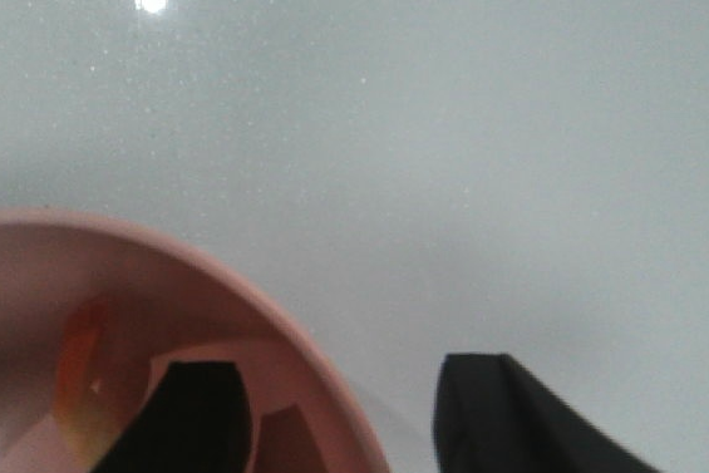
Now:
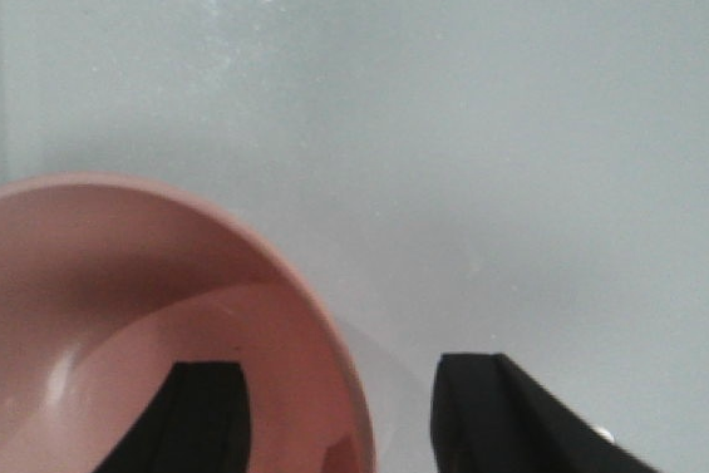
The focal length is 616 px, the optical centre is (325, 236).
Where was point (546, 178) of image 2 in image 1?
[596, 397]
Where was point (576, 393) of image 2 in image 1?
out of view
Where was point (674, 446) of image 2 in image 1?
out of view
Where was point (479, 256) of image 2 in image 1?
out of view
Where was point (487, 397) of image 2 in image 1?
on the gripper
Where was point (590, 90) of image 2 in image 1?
[643, 296]
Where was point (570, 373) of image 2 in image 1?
out of view
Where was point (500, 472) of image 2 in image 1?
on the gripper
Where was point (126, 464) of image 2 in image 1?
on the gripper
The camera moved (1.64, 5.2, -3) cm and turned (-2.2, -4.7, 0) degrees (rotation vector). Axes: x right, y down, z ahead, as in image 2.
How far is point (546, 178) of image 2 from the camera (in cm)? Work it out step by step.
Same point in image 1: (596, 397)
Lens distortion: small
With the camera's turn undone = (596, 397) rotated by (2.2, 4.7, 0) degrees = (656, 378)
Disparity in y = 378 − 178 = 200 px
Pixels from centre = 378 − 236 = 142 px
Depth = (focal length × move down − pixels from centre × move ahead) / disparity = (616 × 5.2 − 142 × (-3)) / 200 = (3203.2 − (-426)) / 200 = 3629.2 / 200 = 18.1 cm
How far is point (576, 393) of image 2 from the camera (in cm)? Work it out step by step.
Same point in image 1: out of view, so can't triangulate
Depth ≈ 18.1 cm
